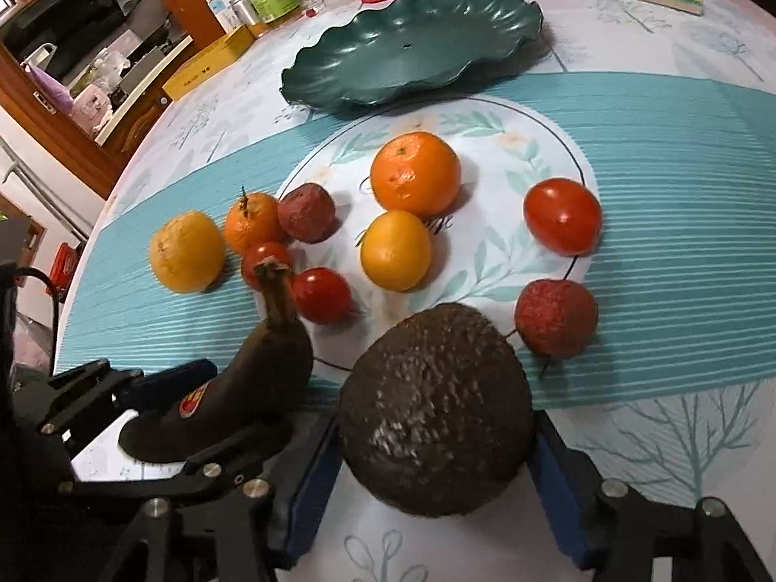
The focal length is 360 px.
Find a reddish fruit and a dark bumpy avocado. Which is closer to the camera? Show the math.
Reddish fruit: pixel (562, 213), depth: about 13.5 cm
Dark bumpy avocado: pixel (437, 421), depth: about 8.9 cm
Comparison: 8.9 < 13.5
Closer: dark bumpy avocado
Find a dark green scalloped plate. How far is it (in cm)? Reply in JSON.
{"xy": [414, 44], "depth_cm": 25.9}
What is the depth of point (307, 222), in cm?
17.9
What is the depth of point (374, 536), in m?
0.130
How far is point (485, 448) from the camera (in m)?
0.090
